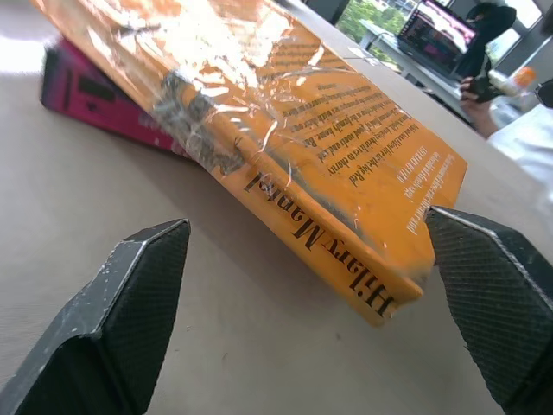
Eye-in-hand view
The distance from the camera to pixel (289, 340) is 13.5 centimetres.
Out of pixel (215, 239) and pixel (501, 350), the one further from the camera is pixel (215, 239).
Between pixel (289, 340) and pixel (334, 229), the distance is 5.2 centimetres.
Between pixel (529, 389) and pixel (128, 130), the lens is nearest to pixel (529, 389).
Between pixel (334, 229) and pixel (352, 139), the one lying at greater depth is pixel (352, 139).
